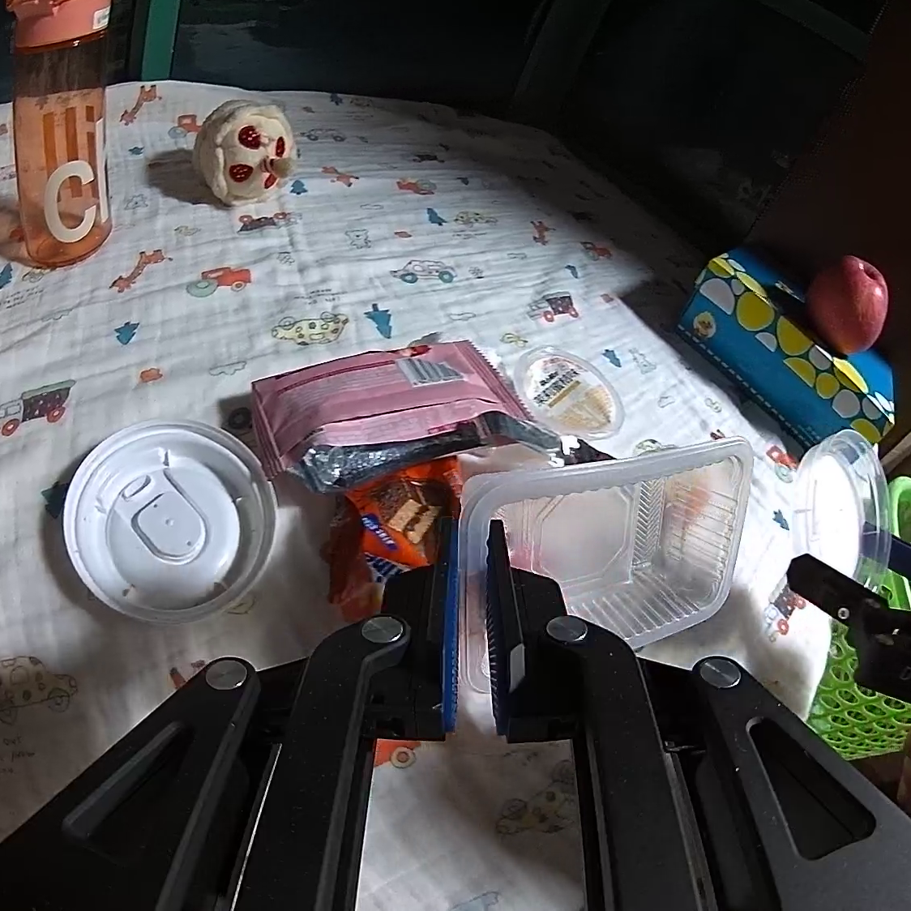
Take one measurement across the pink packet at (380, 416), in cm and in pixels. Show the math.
Physical size ≈ 12.7 cm
Opposite edges: (258, 438), (511, 393)
Size in the image = √((511 - 258)² + (438 - 393)²) = 257 px
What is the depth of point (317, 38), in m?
0.470
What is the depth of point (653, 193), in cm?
68.8
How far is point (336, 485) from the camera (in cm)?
20.7
